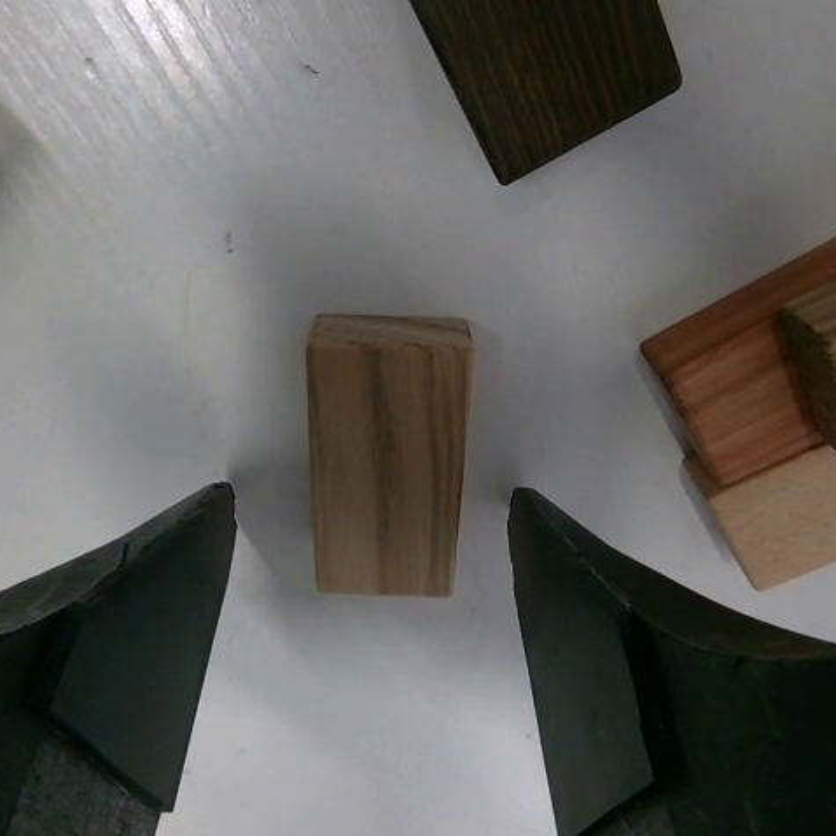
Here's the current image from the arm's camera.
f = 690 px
Judging by eye, the brown wood block seen at (389, 376) is one hundred twenty-four millimetres from the camera.
The brown wood block seen at (389, 376) has a width of twenty-nine millimetres.
Along the camera's viewing axis, the mid-brown rectangular wooden brick seen at (723, 366) is one hundred nineteen millimetres out.
